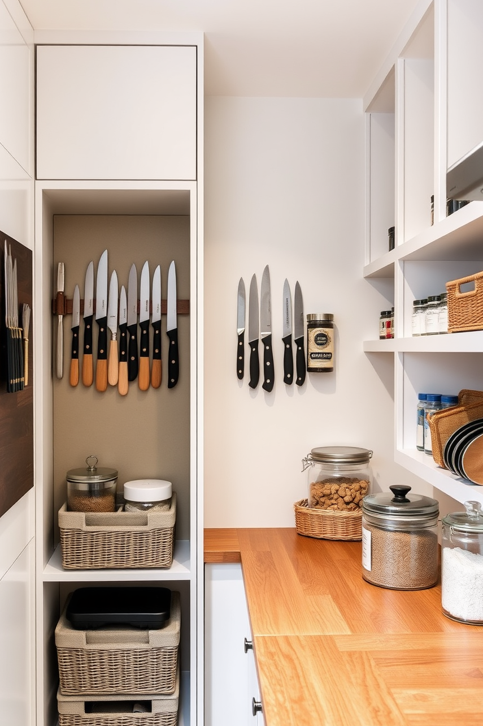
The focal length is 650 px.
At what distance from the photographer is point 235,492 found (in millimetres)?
2409

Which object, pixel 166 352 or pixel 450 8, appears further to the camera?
pixel 166 352

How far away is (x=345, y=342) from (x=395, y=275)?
0.51 m

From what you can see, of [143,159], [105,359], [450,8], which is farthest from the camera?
[105,359]

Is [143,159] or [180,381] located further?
[180,381]

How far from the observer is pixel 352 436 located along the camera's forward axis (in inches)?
96.6

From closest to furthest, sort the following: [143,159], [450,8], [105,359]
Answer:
[450,8] < [143,159] < [105,359]

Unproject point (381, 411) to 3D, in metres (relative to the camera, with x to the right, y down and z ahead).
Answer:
(0.53, 0.18, 2.47)

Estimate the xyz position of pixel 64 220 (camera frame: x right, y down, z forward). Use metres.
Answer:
(-0.63, -0.51, 2.33)

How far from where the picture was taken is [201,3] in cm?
181

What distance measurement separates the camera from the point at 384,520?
5.80 feet

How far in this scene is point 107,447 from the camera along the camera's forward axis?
2359mm

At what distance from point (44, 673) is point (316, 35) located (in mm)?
2121

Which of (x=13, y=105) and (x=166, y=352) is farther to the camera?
(x=166, y=352)

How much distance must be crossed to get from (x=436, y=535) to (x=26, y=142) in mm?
1604

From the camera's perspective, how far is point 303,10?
185 cm

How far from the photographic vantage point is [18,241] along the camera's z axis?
1.77m

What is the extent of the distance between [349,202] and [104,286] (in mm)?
970

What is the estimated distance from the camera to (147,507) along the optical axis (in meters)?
2.10

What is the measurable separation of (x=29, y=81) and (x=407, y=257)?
1.22 metres

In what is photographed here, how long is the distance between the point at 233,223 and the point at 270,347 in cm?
48

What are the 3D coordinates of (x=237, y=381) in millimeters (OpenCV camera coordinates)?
(-15, 69, 2414)

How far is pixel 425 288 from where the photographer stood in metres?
1.96
